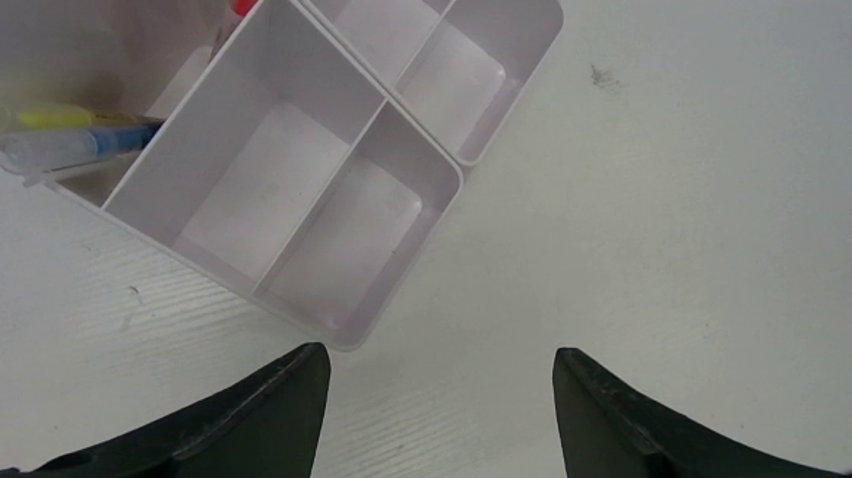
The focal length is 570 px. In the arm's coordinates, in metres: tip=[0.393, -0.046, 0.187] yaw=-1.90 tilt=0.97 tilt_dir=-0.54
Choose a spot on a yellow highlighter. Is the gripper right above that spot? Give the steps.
Yellow highlighter: pixel (50, 111)
Going straight down, the gripper lands at: (357, 339)
Offset right in the picture: about -0.114 m
Offset up in the picture: about 0.076 m
Picture right, in the arm's axes = (cos(yaw), sin(yaw)) = (cos(-1.90), sin(-1.90)) = (-0.323, -0.946)
Picture up, in the arm's axes = (-sin(yaw), cos(yaw)) = (0.946, -0.323)
Move = offset right * picture right + offset up * picture up = -0.114 * (-0.323, -0.946) + 0.076 * (0.946, -0.323) = (0.109, 0.083) m
Goal = tip + move = (0.393, -0.046) + (0.109, 0.083) = (0.502, 0.037) m
Distance to move = sqrt(0.109^2 + 0.083^2) = 0.137 m
Lined up (within 0.02 m)? 0.137 >= 0.02, so no
